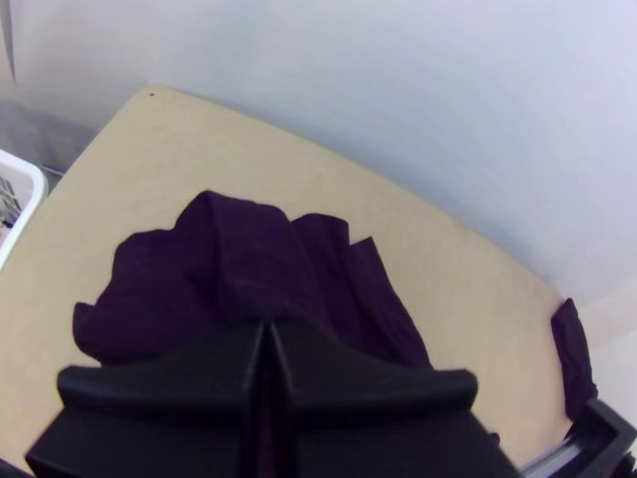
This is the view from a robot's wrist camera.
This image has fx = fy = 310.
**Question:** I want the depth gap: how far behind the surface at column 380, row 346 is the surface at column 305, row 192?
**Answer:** 90mm

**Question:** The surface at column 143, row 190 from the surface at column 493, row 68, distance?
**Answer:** 480mm

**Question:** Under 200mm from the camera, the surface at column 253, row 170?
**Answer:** no

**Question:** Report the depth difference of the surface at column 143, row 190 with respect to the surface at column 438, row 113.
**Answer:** -94mm

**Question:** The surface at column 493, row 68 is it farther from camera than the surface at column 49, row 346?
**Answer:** yes

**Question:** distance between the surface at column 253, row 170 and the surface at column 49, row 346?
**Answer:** 321mm

